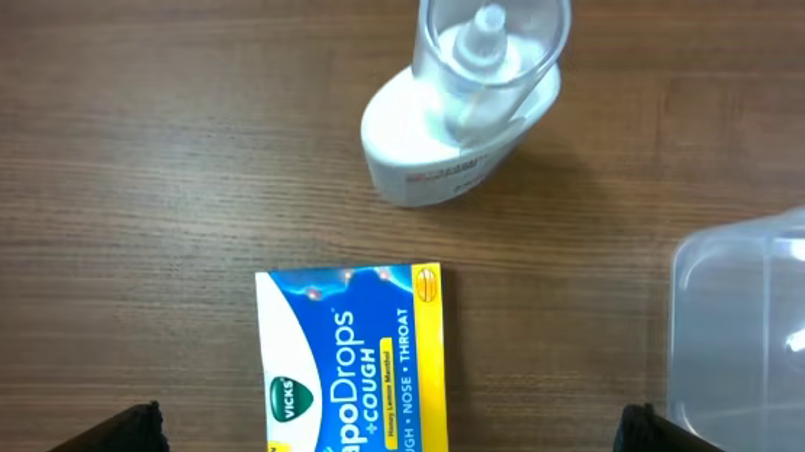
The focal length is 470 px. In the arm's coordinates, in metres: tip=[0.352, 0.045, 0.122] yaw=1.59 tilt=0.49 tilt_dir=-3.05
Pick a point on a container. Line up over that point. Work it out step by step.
Container: at (763, 270)
Where the gripper would land: (400, 348)
Error right in the picture ≈ 0.174 m
Error up in the picture ≈ 0.035 m
Picture right, in the arm's axes = (cos(yaw), sin(yaw)) = (cos(1.59), sin(1.59)) = (-0.019, 1.000)
Picture up, in the arm's axes = (-sin(yaw), cos(yaw)) = (-1.000, -0.019)
Move = error right × picture right + error up × picture up = 0.174 × (-0.019, 1.000) + 0.035 × (-1.000, -0.019) = (-0.038, 0.173) m
New position = tip + move = (0.352, 0.045) + (-0.038, 0.173) = (0.314, 0.218) m
Distance to move = √((-0.038)² + 0.173²) = 0.177 m
Lined up to begin with (within 0.02 m)? 0.177 ≥ 0.02, so no
